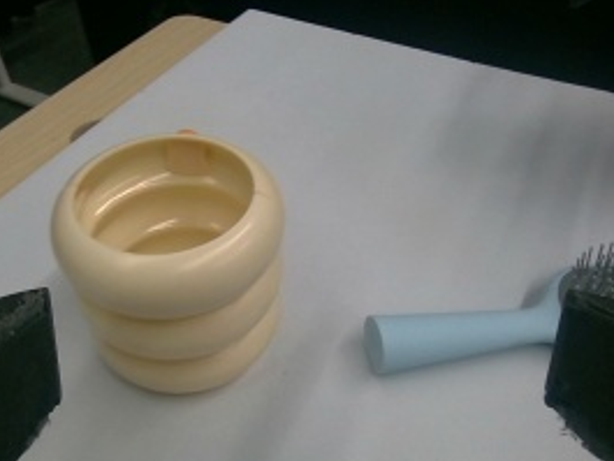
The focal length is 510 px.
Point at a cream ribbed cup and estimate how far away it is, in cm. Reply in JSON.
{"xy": [165, 260], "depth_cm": 19.3}
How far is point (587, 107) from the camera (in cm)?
43.1
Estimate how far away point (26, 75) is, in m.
1.824
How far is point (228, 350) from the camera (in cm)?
24.4
